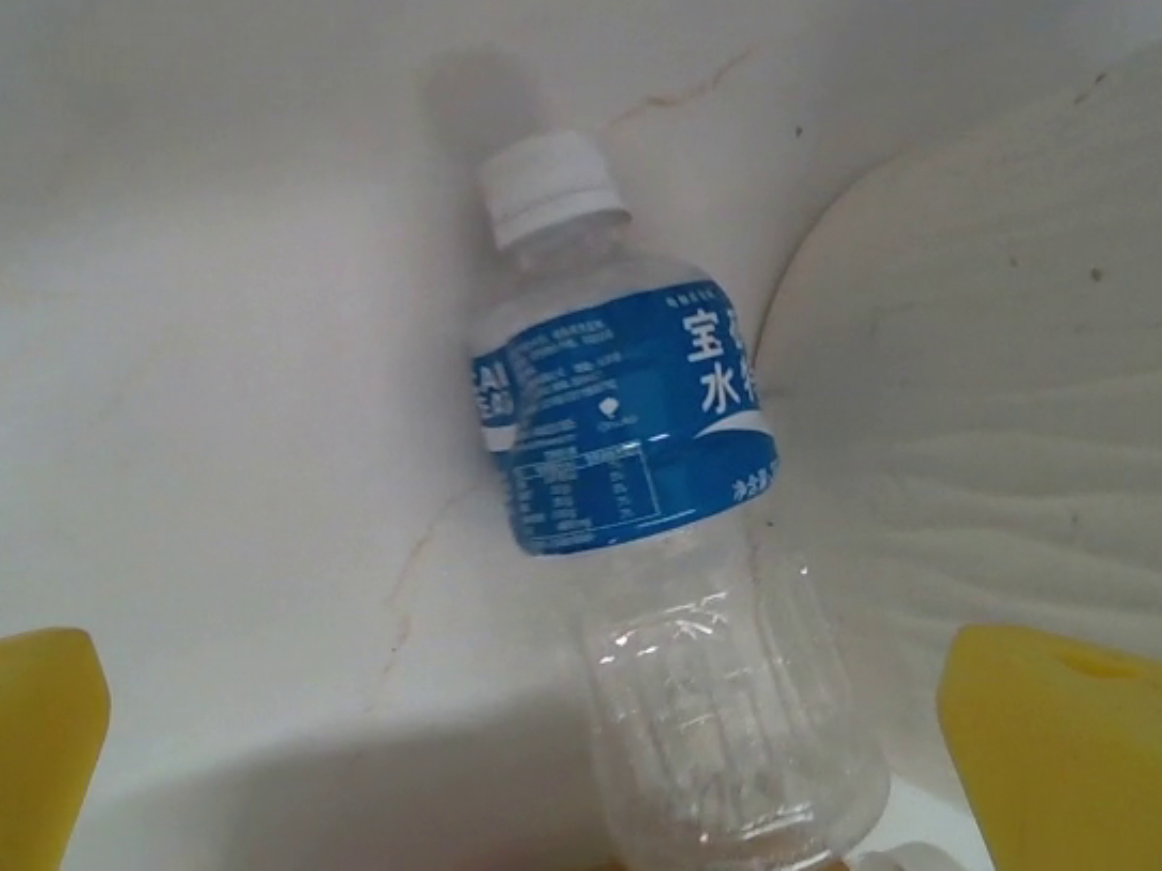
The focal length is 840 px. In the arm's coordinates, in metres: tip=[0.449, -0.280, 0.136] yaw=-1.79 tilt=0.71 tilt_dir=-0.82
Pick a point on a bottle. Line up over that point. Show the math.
Bottle: at (623, 518)
Going straight down, the gripper lands at: (313, 562)
Offset right in the image ≈ 0.048 m
Offset up in the image ≈ 0.012 m
Image right, in the arm's axes = (cos(yaw), sin(yaw)) = (cos(-1.79), sin(-1.79)) = (-0.217, -0.976)
Image up, in the arm's axes = (-sin(yaw), cos(yaw)) = (0.976, -0.217)
Move = offset right × image right + offset up × image up = 0.048 × (-0.217, -0.976) + 0.012 × (0.976, -0.217) = (0.001, -0.049) m
Goal = tip + move = (0.449, -0.280) + (0.001, -0.049) = (0.450, -0.329) m
Distance to move = √(0.001² + (-0.049)²) = 0.049 m
Lined up to begin with (within 0.02 m)? 0.049 ≥ 0.02, so no
